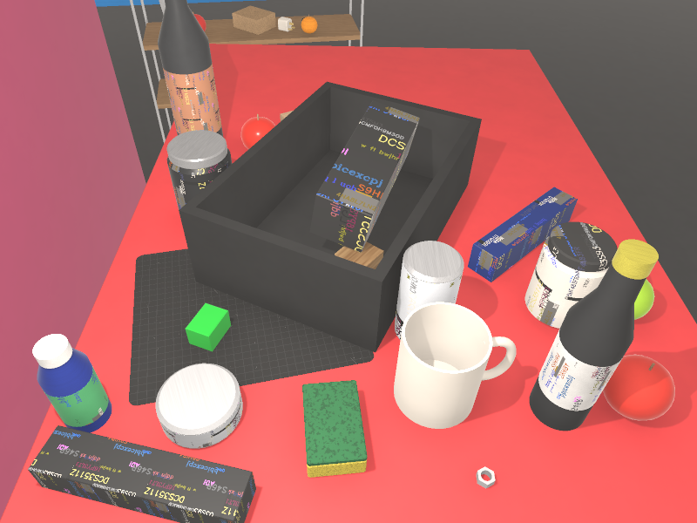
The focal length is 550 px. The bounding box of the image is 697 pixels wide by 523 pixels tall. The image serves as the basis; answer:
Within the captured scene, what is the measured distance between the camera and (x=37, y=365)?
1005mm

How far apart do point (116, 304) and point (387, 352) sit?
34.7cm

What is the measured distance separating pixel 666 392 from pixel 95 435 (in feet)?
1.853

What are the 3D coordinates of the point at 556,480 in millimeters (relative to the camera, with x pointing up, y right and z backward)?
(-217, 205, -541)

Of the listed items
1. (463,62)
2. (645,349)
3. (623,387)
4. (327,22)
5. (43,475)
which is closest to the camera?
(43,475)

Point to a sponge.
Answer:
[334, 429]

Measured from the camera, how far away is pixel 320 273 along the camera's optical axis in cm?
60.1

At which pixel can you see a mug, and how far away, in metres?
(446, 349), 0.620 metres

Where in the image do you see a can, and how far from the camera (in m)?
(427, 278), 0.571 m

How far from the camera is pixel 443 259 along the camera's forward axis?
0.590 m

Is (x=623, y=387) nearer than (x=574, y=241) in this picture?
Yes

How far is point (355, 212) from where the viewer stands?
2.136 feet

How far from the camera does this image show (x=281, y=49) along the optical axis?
1274mm

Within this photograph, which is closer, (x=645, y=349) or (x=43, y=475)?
(x=43, y=475)

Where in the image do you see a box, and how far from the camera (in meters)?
(520, 234), 0.744 meters

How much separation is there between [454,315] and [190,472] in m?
0.301

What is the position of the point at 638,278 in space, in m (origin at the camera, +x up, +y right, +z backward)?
(-0.014, 0.234, -0.443)

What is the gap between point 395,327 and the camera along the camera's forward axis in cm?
66.0

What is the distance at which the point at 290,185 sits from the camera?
0.862 metres

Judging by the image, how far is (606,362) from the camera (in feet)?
1.628

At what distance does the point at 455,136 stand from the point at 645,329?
379 millimetres
